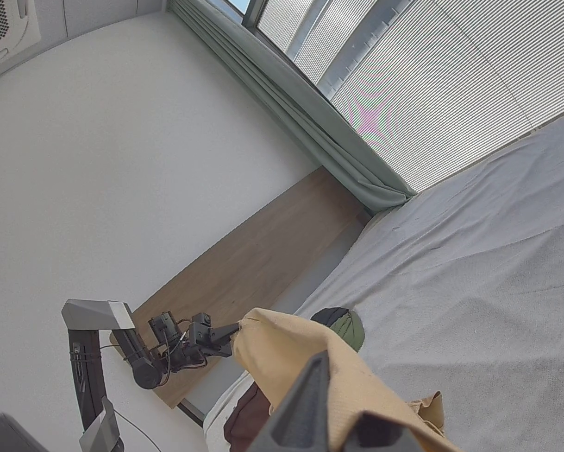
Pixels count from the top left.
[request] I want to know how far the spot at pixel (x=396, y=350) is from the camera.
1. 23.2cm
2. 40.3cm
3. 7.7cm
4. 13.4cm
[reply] 2
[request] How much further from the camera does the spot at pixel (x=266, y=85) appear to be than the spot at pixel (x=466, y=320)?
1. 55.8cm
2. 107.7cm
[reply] 2
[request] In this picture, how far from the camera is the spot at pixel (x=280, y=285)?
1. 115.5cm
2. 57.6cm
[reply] 1
